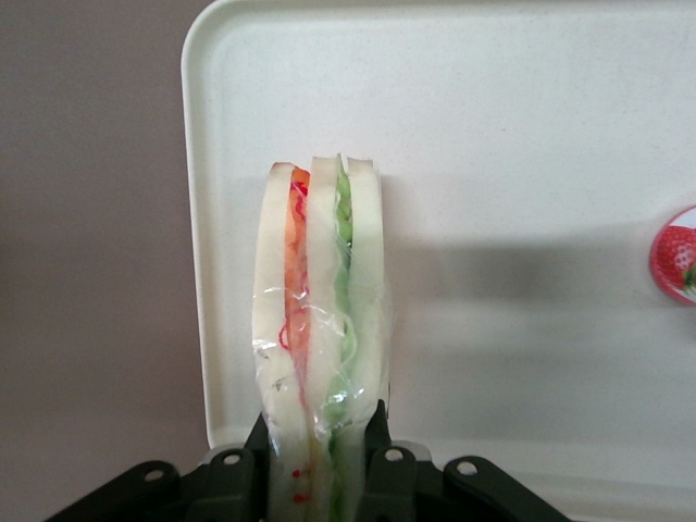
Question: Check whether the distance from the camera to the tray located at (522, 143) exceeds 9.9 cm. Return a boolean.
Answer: true

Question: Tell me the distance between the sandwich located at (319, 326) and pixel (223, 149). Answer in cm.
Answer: 12.2 cm

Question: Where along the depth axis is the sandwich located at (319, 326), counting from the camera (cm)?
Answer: 15.0 cm

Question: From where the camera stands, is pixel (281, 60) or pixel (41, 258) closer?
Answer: pixel (281, 60)

